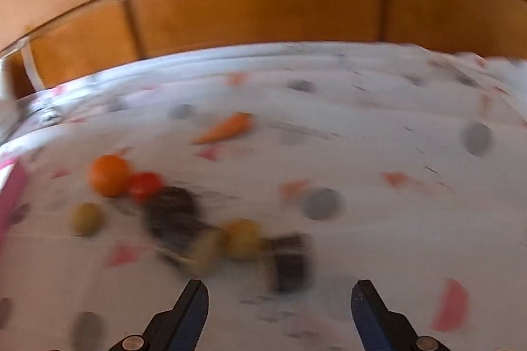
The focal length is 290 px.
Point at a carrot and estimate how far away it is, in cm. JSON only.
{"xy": [228, 127], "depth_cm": 27.1}
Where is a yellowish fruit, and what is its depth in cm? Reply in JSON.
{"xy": [86, 218], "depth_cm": 19.7}
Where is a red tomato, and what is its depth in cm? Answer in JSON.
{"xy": [145, 186], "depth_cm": 21.4}
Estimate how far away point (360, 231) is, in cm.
19.2
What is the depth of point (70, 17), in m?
0.33
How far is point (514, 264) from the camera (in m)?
0.16
